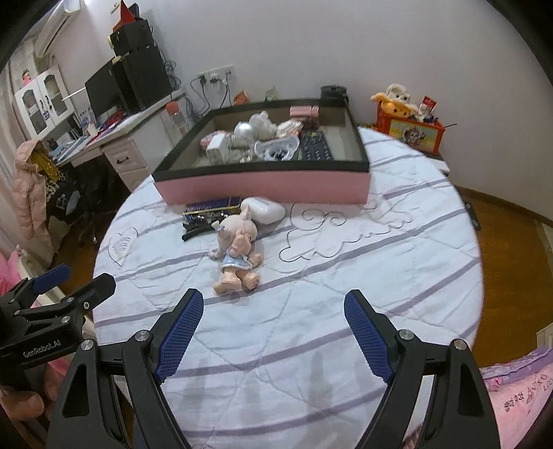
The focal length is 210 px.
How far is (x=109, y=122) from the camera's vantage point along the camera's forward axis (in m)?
0.97

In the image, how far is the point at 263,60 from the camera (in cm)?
84.3

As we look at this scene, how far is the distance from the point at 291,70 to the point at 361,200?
1041mm

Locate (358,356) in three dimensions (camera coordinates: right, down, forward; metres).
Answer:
(0.069, 0.095, 0.141)

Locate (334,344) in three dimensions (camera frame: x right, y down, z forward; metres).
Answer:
(0.050, 0.086, 0.151)

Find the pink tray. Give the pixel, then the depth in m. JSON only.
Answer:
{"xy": [263, 185], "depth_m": 0.241}

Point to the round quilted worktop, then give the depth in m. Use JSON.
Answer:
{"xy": [363, 276], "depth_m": 0.183}

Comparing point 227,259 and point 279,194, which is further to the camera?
point 279,194

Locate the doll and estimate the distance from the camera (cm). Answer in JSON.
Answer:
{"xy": [237, 254], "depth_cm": 19.1}

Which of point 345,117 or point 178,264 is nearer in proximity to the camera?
point 178,264

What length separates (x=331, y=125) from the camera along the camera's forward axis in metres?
0.36

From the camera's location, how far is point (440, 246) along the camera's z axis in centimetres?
18.2

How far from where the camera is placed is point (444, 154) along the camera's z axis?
36.95 inches

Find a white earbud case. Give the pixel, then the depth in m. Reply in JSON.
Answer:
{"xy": [264, 209], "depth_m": 0.222}

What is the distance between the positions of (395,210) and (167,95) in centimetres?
133.7

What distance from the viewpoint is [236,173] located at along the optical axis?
0.766ft

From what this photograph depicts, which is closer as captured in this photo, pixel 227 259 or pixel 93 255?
pixel 227 259

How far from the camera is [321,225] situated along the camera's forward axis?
22.9 centimetres

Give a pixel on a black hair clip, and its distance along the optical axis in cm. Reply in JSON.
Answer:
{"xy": [200, 230], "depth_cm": 24.8}

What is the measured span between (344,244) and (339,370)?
121mm

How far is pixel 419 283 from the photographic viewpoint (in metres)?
0.17

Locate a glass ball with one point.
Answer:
(245, 133)

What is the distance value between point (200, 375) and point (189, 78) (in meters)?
1.45
